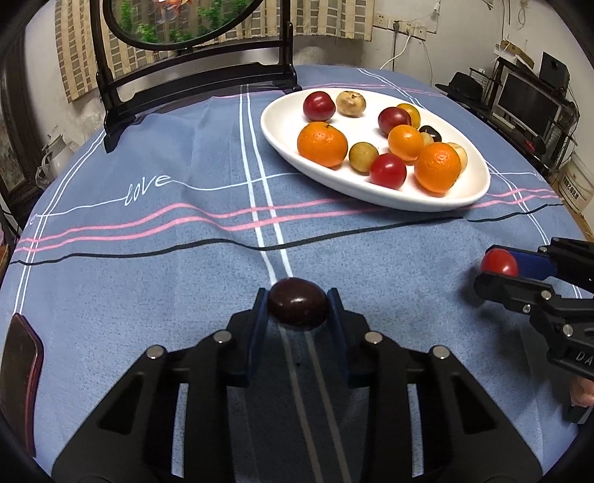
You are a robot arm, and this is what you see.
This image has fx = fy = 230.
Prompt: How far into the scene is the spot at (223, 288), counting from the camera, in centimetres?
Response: 13.0 centimetres from the camera.

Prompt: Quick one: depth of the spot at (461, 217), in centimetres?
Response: Maybe 16.2 centimetres.

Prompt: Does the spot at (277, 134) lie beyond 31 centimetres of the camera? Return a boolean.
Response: false

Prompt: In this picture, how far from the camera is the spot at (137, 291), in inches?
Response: 5.0 inches.

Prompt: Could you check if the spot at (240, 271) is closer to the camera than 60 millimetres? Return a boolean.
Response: false

